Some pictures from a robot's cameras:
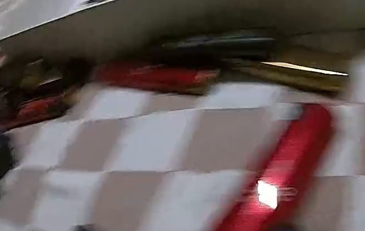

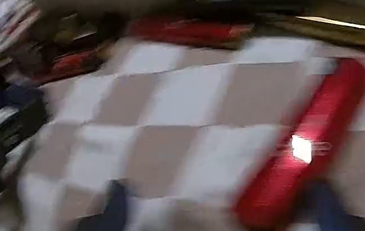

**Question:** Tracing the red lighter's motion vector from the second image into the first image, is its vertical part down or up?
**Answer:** Down.

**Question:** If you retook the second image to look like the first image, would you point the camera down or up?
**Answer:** Up.

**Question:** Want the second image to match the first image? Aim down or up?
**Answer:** Up.

